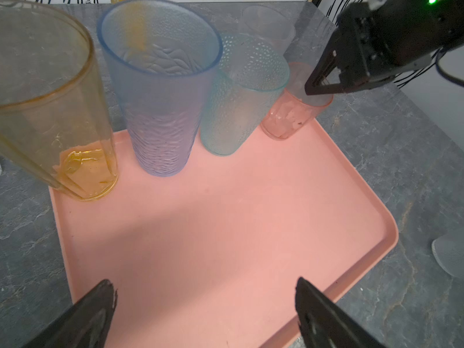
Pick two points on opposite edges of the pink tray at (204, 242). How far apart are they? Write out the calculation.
Actual size ≈ 40.1 cm
Edges: (61, 247), (397, 229)
Size in the image = sqrt((397 - 61)^2 + (247 - 229)^2) = 336 px
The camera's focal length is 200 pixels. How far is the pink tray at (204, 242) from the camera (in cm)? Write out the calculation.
Depth = focal length * actual size / size in the image = 200 * 40.1 / 336 = 23.9 cm
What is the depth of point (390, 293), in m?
0.24
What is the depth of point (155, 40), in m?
0.16
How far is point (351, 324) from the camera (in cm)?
6.5
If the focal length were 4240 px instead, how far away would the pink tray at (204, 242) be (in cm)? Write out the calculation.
Depth = focal length * actual size / size in the image = 4240 * 40.1 / 336 = 506.0 cm
